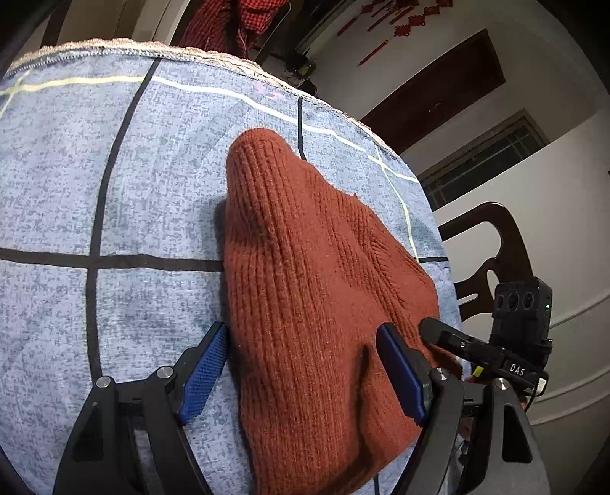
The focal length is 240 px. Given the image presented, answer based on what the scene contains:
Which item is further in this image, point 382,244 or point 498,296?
point 498,296

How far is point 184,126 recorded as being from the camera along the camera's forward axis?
0.14 metres

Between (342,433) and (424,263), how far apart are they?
259 millimetres

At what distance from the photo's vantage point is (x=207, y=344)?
0.09 metres

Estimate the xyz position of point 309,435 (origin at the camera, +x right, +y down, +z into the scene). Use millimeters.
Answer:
(4, 75, 82)

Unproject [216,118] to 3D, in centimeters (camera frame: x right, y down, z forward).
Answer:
(-6.7, -11.3, 15.2)

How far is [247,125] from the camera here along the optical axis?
0.17 metres

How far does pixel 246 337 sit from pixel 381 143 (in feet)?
1.30

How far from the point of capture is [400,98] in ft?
5.49

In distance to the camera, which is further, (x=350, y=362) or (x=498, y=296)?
(x=498, y=296)

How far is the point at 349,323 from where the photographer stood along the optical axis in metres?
0.12

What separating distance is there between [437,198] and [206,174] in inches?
112.68

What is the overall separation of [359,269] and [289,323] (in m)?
0.08

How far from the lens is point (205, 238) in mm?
127

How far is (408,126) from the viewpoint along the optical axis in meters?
2.12

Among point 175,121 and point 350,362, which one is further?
point 175,121

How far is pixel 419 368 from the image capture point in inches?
3.05
